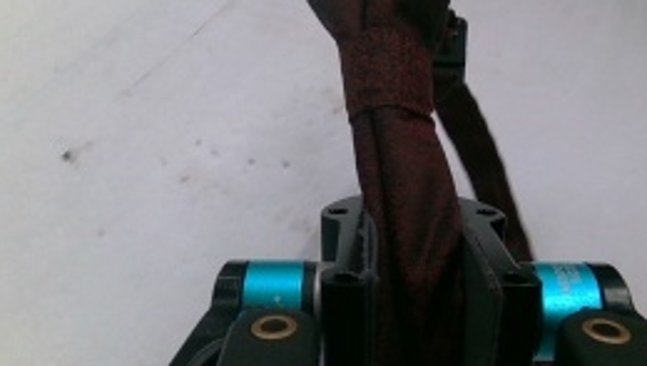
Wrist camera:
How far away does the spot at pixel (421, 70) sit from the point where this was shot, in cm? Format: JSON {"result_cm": 10}
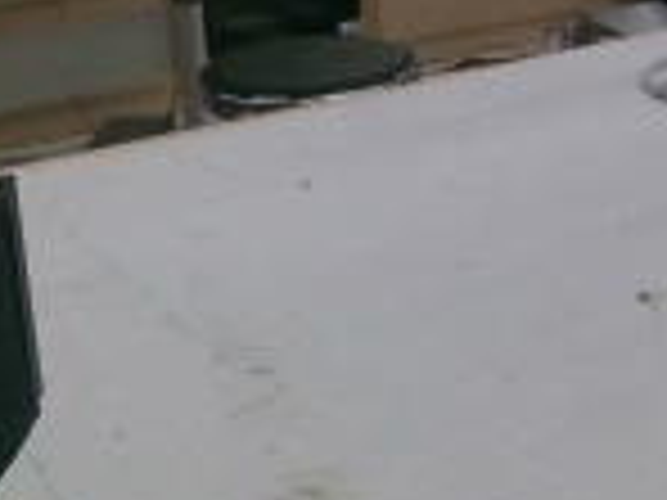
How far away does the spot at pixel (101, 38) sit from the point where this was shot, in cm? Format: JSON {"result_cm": 218}
